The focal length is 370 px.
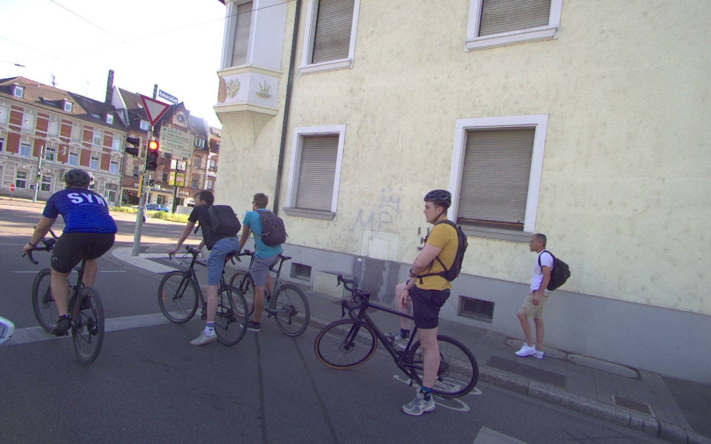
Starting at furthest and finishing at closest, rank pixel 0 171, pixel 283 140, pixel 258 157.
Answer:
pixel 0 171 > pixel 258 157 > pixel 283 140

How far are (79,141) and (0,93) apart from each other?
9.02 meters

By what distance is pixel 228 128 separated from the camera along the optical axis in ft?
32.6

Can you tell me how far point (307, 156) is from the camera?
886 cm

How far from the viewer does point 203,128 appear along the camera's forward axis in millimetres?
68384

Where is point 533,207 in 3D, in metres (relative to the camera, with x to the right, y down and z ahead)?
(2.94, -0.40, 6.08)

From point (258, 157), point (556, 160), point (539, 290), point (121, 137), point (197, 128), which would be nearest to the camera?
point (539, 290)

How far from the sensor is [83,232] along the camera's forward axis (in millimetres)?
3310

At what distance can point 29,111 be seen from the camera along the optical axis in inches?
1763

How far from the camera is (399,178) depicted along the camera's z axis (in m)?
7.40

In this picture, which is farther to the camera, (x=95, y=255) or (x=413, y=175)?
(x=413, y=175)

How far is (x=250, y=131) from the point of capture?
31.4ft

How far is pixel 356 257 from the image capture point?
7.74 metres

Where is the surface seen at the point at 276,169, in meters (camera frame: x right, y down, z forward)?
(-2.04, -1.51, 9.20)

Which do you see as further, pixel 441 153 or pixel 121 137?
pixel 121 137

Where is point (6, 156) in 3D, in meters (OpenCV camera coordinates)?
(-41.62, -8.63, 43.31)

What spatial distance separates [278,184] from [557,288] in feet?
20.9

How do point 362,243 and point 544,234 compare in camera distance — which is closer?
point 544,234

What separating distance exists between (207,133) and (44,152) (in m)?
25.1

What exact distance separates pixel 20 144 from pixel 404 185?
5683 centimetres

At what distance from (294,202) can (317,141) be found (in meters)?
1.52

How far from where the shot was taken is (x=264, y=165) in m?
9.37

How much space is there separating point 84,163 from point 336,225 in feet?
187
